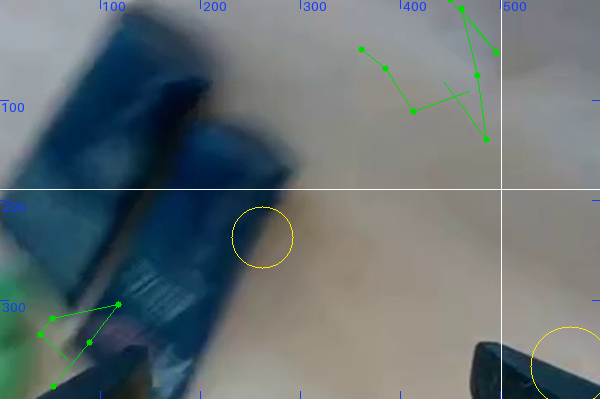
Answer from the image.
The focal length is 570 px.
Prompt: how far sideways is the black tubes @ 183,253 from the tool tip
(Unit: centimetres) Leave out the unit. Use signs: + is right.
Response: -3.4

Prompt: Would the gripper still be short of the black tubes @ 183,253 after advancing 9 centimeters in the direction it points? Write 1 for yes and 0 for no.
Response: 0

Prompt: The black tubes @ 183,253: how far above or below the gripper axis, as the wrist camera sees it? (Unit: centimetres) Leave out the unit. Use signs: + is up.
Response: 1.1

